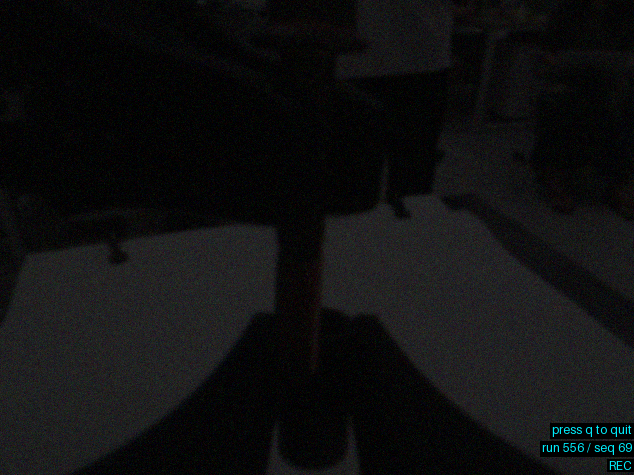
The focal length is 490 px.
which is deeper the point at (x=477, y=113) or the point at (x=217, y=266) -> The point at (x=477, y=113).
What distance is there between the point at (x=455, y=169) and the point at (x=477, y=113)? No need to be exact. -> 0.8 metres.
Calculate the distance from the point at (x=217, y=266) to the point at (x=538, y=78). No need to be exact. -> 3.3 metres.
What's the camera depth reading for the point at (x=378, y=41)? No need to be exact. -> 1.3 metres.
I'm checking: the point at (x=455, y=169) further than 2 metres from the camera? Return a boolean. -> True
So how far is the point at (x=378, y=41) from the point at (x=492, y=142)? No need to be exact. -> 2.2 metres.
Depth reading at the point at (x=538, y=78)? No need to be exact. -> 3.3 metres.
